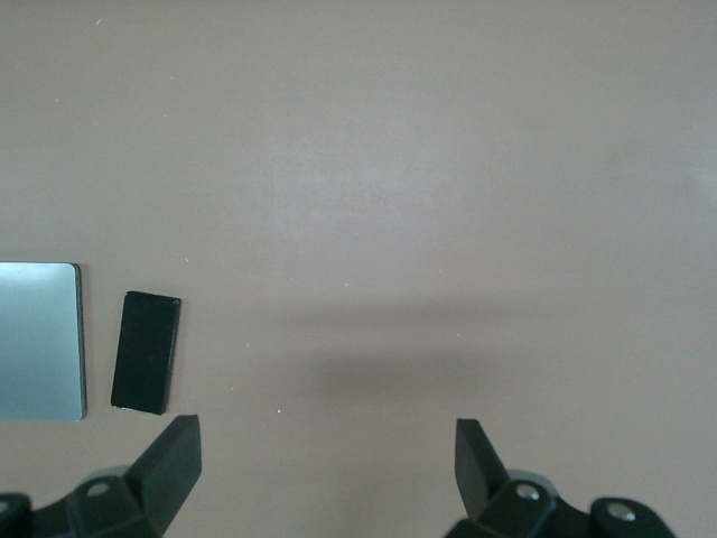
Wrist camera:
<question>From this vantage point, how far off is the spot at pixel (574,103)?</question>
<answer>54 centimetres</answer>
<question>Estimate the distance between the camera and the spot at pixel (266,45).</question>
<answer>54 centimetres</answer>
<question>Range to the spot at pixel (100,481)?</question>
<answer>11 centimetres</answer>
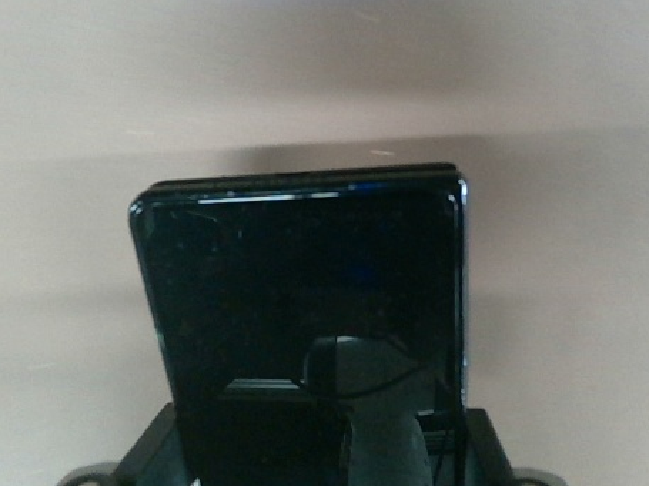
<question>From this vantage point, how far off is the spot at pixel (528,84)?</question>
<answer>15 centimetres</answer>
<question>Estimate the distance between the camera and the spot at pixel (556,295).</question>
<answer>18 centimetres</answer>
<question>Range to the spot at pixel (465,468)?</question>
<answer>13 centimetres</answer>
